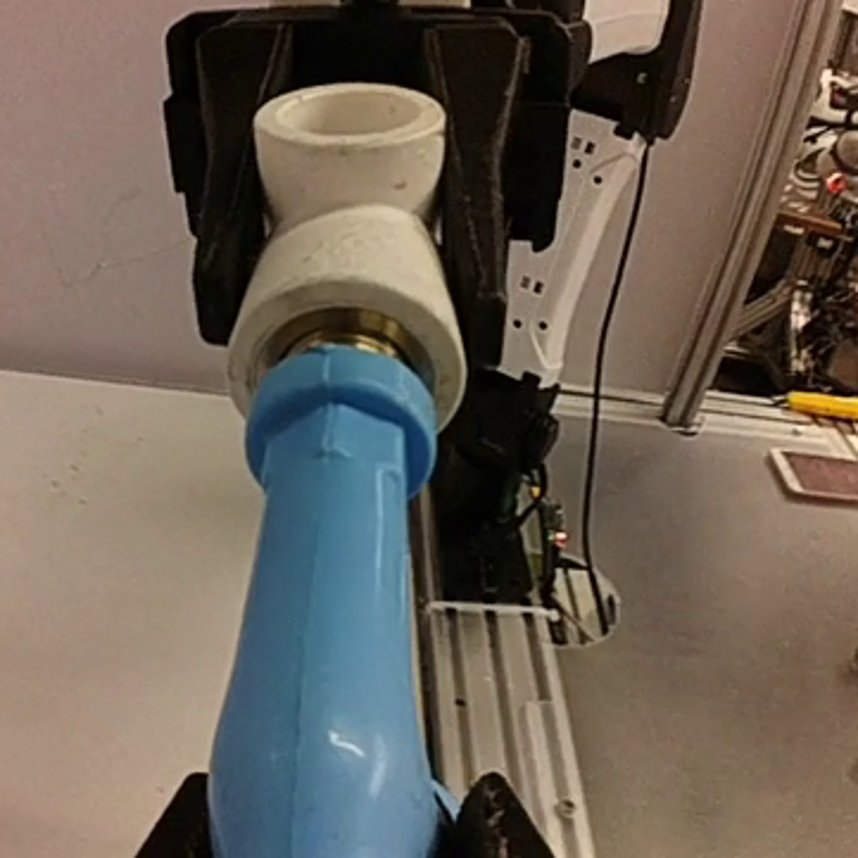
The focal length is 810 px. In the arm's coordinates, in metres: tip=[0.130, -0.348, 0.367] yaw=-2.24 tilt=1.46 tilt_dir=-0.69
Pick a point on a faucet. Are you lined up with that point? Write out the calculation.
Faucet: pixel (329, 669)
Where the gripper would land if lowered straight down: (355, 801)
Gap right in the image: about -0.006 m
Gap up in the image: about -0.001 m
Image right, in the arm's axes = (cos(yaw), sin(yaw)) = (cos(-2.24), sin(-2.24)) = (-0.620, -0.784)
Image up, in the arm's axes = (-sin(yaw), cos(yaw)) = (0.784, -0.620)
Move = gap right * image right + gap up * image up = -0.006 * (-0.620, -0.784) + (-0.001) * (0.784, -0.620) = (0.003, 0.005) m
Goal = tip + move = (0.130, -0.348) + (0.003, 0.005) = (0.133, -0.343) m
Distance to move = sqrt(0.003^2 + 0.005^2) = 0.006 m
Lined up (within 0.02 m)? 0.006 < 0.02, so yes
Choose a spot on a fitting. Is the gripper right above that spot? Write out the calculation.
Fitting: pixel (352, 253)
Where the gripper would land if lowered straight down: (355, 801)
Gap right in the image: about -0.006 m
Gap up in the image: about 0.060 m
Image right, in the arm's axes = (cos(yaw), sin(yaw)) = (cos(-2.24), sin(-2.24)) = (-0.620, -0.784)
Image up, in the arm's axes = (-sin(yaw), cos(yaw)) = (0.784, -0.620)
Move = gap right * image right + gap up * image up = -0.006 * (-0.620, -0.784) + 0.060 * (0.784, -0.620) = (0.051, -0.032) m
Goal = tip + move = (0.130, -0.348) + (0.051, -0.032) = (0.181, -0.380) m
Distance to move = sqrt(0.051^2 + (-0.032)^2) = 0.060 m
Lined up (within 0.02 m)? 0.060 >= 0.02, so no
